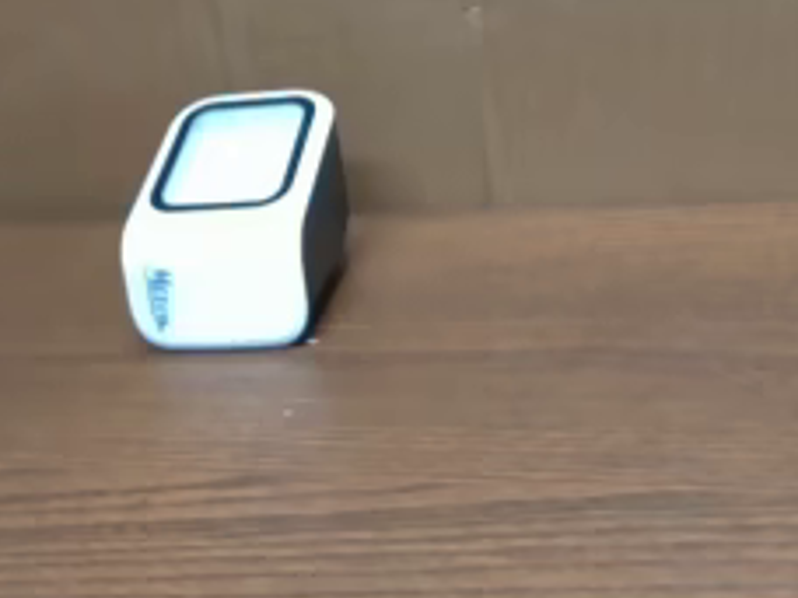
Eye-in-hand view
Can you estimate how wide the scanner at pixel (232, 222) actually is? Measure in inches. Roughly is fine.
4 in.
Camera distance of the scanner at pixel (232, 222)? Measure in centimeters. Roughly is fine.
52 cm.
